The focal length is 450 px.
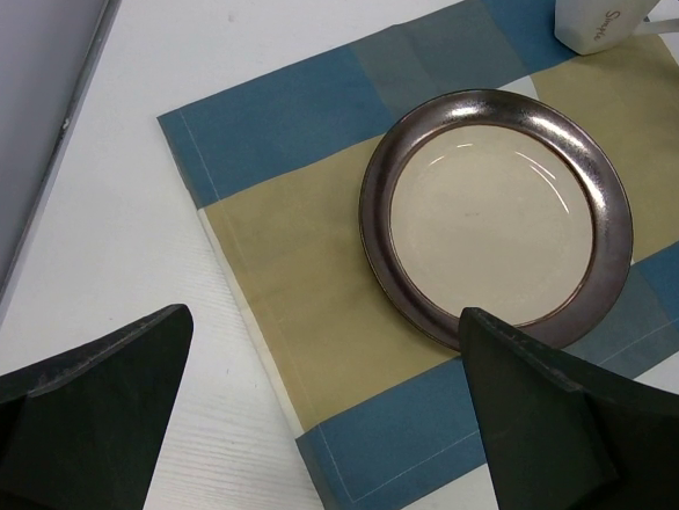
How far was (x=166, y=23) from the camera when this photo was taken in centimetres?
40.9

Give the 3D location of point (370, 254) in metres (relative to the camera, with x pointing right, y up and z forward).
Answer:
(0.024, 0.000, 0.349)

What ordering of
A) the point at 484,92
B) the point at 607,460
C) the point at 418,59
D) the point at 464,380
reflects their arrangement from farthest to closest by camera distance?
the point at 418,59 → the point at 484,92 → the point at 464,380 → the point at 607,460

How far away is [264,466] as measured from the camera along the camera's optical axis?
0.333 m

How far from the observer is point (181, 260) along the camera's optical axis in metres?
0.363

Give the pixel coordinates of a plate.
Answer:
(496, 211)

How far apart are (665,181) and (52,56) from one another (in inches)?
21.89

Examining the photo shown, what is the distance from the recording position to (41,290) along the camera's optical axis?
1.156 feet

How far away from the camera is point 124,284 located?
356 millimetres

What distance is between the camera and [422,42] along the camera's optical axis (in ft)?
1.369

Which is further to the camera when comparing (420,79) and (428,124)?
(420,79)

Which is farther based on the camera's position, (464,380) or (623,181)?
(623,181)

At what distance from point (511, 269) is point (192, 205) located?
0.266 metres

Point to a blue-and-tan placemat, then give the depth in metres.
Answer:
(289, 223), 0.372 metres

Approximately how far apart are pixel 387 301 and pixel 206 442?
0.174 m

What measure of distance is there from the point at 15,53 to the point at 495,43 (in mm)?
413

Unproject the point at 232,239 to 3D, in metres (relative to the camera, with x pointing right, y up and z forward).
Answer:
(-0.087, 0.012, 0.367)

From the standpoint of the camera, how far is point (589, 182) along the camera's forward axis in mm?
377

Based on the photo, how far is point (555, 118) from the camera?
0.383 metres
